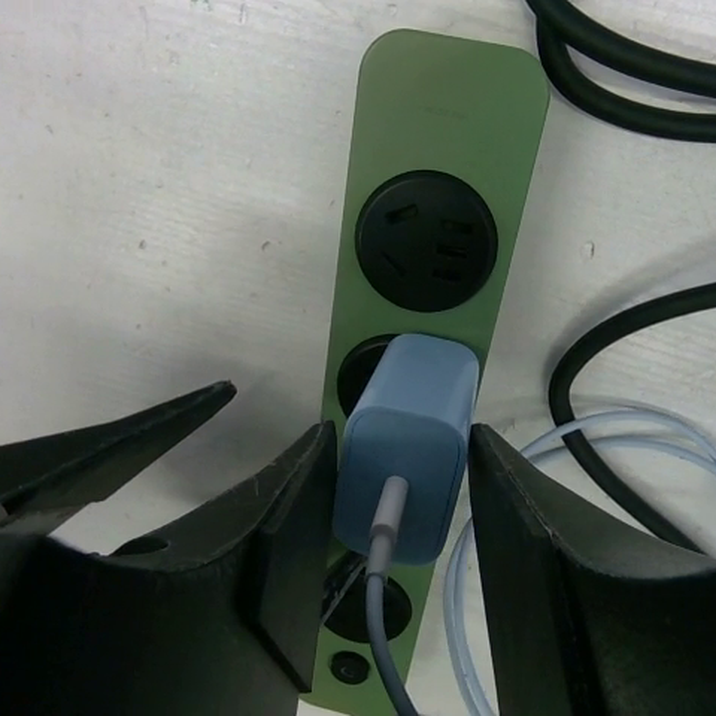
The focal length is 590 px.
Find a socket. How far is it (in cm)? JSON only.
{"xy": [427, 234], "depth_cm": 14.9}
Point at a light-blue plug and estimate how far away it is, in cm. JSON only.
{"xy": [410, 421], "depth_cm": 12.4}
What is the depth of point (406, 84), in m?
0.136
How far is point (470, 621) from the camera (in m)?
0.247
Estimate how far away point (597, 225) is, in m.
0.170
